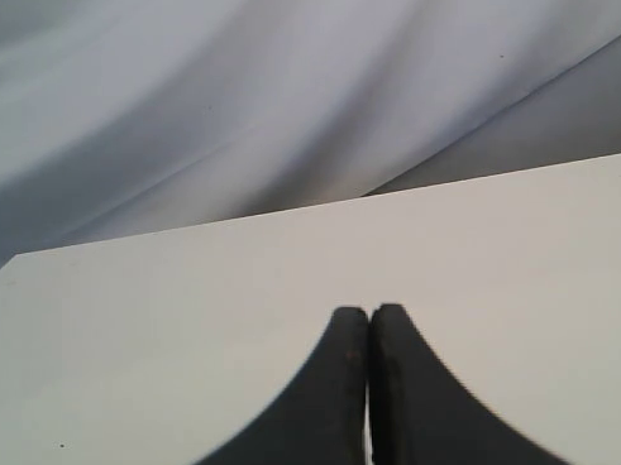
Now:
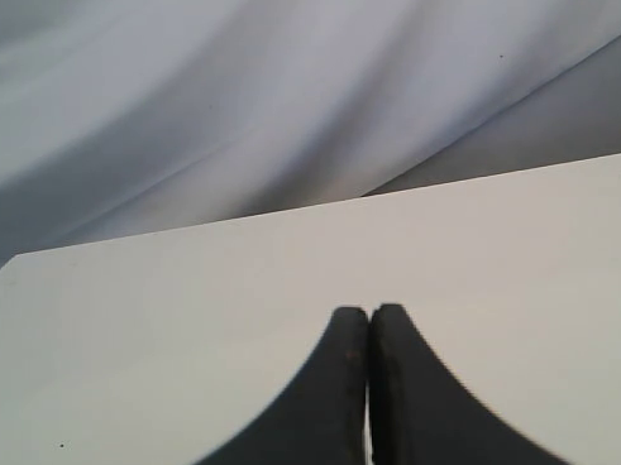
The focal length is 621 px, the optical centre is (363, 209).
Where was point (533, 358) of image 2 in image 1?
[534, 357]
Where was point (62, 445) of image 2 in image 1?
[62, 445]
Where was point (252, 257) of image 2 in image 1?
[252, 257]
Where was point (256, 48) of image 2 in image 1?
[256, 48]
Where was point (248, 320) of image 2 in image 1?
[249, 320]
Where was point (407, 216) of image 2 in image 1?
[408, 216]
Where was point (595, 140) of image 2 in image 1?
[595, 140]
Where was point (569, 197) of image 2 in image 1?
[570, 197]
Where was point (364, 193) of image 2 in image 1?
[365, 193]
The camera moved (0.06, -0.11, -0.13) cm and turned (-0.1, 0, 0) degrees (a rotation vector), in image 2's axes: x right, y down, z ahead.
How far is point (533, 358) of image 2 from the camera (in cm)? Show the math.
Match in image 1: (534, 357)
Lens distortion: small
Corrected for the turn = (534, 357) rotated by (0.1, 0, 0) degrees = (534, 356)
Disparity in y = 356 − 358 = -2 px, too small to triangulate
Depth by eye ≈ 42.2 cm
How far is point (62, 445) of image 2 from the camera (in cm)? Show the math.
Match in image 1: (62, 445)
Lens distortion: small
Corrected for the turn = (62, 445) rotated by (0.1, 0, 0) degrees = (62, 444)
Disparity in y = 444 − 445 = -1 px, too small to triangulate
Depth by eye ≈ 44.8 cm
